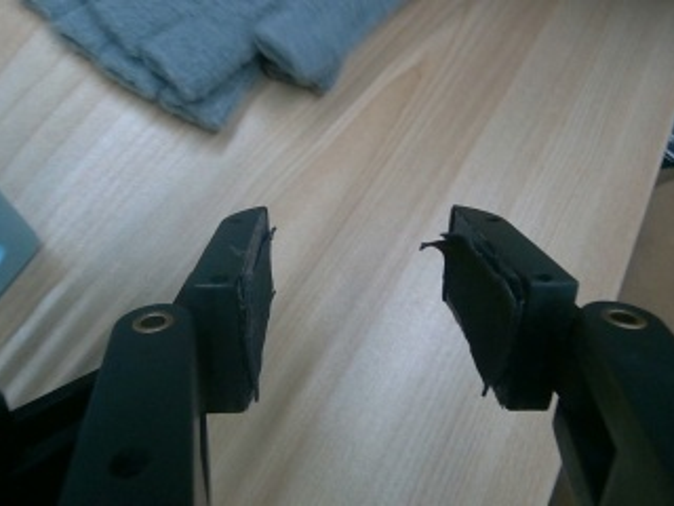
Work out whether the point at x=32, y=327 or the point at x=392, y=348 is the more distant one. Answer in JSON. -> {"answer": "point at x=392, y=348"}
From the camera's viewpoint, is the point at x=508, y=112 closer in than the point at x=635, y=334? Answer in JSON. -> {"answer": false}
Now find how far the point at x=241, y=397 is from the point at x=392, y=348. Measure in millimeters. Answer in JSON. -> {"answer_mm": 84}
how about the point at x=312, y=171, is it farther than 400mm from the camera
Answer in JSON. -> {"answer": false}
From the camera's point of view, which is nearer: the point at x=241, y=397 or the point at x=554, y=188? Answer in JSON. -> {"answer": "point at x=241, y=397"}
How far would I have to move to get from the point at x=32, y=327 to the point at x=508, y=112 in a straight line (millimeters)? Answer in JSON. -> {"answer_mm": 202}
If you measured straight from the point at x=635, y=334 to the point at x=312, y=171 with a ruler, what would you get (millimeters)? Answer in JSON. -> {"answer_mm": 123}
